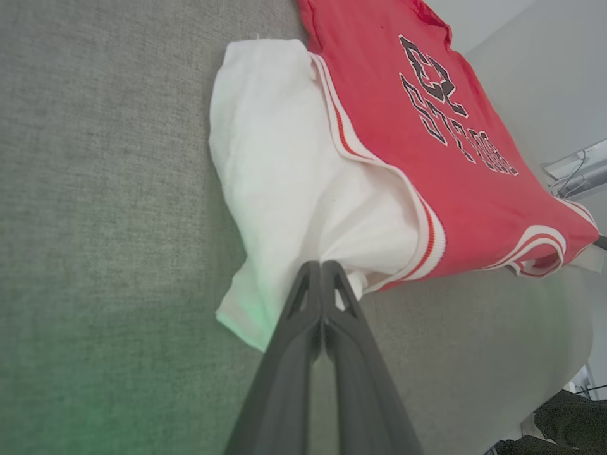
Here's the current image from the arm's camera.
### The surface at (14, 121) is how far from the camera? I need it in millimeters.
About 96 mm.

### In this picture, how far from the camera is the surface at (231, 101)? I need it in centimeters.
About 12.4 cm.

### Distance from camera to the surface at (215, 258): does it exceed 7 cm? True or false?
True.

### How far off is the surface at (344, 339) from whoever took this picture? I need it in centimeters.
About 6.9 cm.

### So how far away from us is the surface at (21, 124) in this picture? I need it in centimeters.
About 9.6 cm.

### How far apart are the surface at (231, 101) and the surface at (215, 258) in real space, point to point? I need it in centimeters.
About 6.3 cm.

